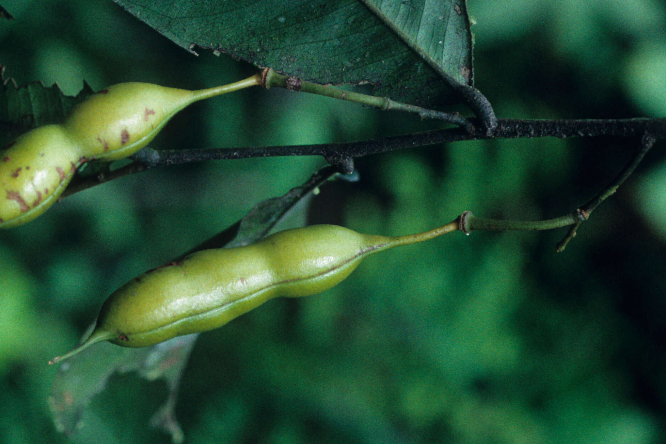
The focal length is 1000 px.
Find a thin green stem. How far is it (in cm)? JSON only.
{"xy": [558, 220], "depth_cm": 11.8}
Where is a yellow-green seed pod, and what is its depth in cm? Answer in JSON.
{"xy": [234, 282], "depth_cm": 12.1}
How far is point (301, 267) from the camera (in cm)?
12.2
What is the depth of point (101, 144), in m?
0.12
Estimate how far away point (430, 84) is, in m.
0.12
